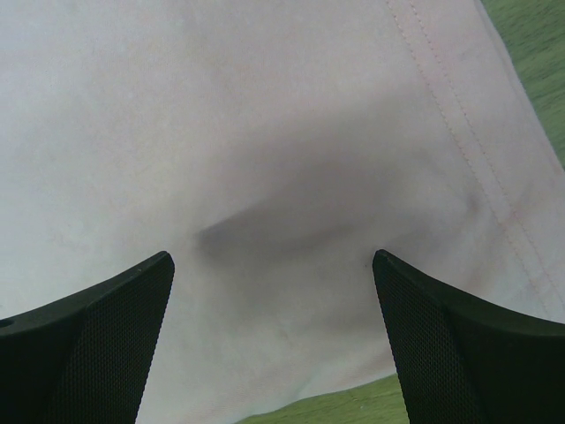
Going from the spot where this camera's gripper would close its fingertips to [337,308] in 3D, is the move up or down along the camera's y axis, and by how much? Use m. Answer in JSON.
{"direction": "down", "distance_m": 0.025}

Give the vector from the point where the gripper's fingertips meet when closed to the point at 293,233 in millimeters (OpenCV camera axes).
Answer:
(10, -11, 8)

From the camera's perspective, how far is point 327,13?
0.13 meters

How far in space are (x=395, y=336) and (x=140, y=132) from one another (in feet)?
0.45

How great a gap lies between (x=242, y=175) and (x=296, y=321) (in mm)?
75

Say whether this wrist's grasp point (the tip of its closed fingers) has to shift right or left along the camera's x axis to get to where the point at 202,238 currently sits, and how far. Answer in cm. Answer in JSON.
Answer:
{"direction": "left", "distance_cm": 3.3}

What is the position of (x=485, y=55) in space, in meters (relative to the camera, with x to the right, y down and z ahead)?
(0.074, -0.059, 0.127)

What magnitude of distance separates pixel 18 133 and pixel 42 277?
0.08 m

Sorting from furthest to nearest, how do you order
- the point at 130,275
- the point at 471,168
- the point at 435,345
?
1. the point at 471,168
2. the point at 130,275
3. the point at 435,345

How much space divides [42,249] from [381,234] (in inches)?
6.86

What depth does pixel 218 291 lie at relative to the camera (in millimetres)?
172

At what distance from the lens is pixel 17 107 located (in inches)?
6.39

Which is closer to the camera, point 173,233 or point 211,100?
point 211,100

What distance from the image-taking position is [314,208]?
153mm

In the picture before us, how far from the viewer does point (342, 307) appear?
0.16 meters

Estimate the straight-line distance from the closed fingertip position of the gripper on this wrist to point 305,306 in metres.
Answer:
0.03

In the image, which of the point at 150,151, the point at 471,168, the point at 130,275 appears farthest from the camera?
the point at 150,151

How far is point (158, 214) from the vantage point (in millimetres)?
166

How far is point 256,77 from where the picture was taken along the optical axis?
5.57 inches

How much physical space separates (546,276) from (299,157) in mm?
115

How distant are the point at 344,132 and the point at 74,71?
12.3 cm

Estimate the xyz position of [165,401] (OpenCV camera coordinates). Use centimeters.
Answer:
(-6.9, 10.8, 19.8)

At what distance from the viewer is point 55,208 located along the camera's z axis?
0.17 meters

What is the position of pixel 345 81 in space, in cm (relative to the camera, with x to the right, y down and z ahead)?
(2.4, -5.2, 13.7)

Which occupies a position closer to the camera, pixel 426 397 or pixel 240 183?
pixel 426 397

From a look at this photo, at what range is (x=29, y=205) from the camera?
176mm
